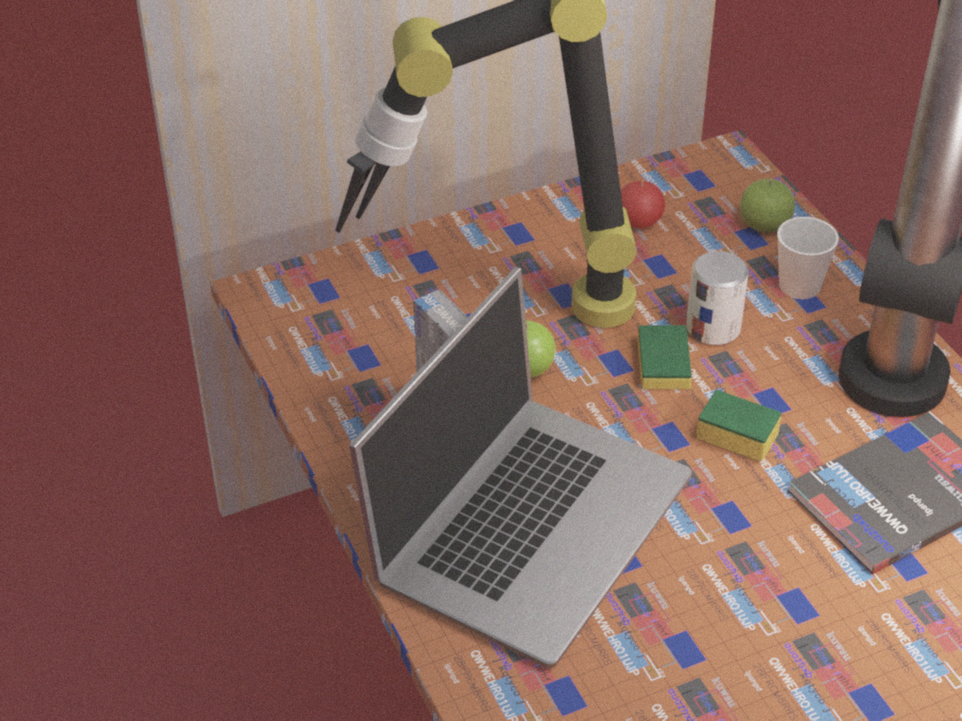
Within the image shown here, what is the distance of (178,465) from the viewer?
302.1 cm

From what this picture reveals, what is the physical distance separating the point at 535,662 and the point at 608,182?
63.3 centimetres

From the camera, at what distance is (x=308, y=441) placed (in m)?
2.198

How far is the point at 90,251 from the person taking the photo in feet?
11.322

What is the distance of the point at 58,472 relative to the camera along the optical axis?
301.1 cm

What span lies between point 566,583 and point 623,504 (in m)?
0.144

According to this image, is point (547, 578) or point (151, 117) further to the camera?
point (151, 117)

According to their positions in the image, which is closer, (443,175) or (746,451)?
(746,451)

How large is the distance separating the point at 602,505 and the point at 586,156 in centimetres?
44.0

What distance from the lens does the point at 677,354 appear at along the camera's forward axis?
7.465 ft

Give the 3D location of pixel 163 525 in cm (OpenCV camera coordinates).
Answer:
(-53.9, 28.1, 291.9)

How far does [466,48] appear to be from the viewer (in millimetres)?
2037

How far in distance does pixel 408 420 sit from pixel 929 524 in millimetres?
645

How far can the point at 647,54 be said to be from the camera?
267.5cm

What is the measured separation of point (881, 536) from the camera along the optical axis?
2.059 meters

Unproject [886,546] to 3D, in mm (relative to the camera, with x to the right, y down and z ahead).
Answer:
(482, 222, 2047)
